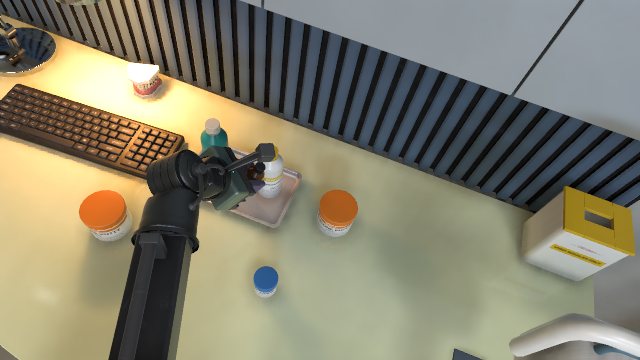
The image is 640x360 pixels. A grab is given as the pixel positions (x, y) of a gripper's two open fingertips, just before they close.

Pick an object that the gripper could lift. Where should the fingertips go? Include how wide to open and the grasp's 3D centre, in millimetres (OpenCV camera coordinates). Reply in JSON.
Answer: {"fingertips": [[316, 208], [356, 219]], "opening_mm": 90, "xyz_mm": [36, 75, 906]}

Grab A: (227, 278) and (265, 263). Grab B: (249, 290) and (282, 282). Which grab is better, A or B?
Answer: B

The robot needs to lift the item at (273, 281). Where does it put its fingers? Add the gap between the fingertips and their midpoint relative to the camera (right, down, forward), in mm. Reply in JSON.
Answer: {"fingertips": [[248, 282], [282, 284]], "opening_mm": 67, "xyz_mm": [-108, 205, 816]}

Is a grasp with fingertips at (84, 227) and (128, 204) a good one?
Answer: Yes

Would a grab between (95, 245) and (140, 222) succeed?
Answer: No

